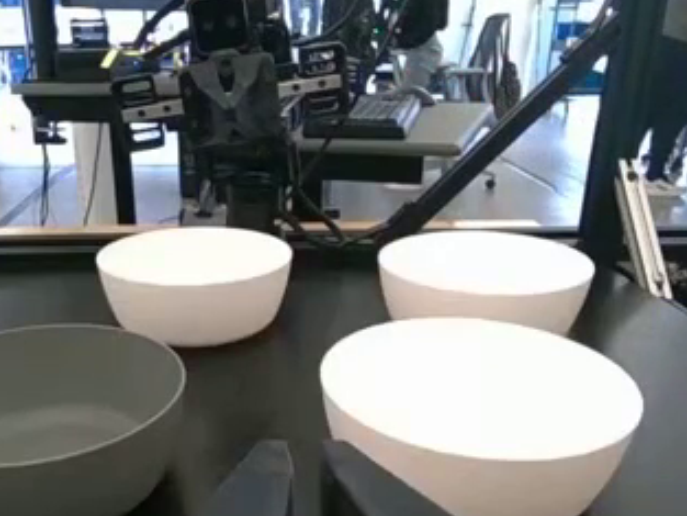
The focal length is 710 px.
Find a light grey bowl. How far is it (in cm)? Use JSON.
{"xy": [27, 422], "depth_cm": 43.5}
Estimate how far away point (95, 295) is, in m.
0.670
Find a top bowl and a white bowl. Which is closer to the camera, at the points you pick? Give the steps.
Top bowl: pixel (525, 273), depth ≈ 56.4 cm
White bowl: pixel (486, 409), depth ≈ 42.5 cm
Depths: 42.5 < 56.4
Closer to the camera: white bowl
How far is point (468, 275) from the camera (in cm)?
58.1
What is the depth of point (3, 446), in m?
0.419
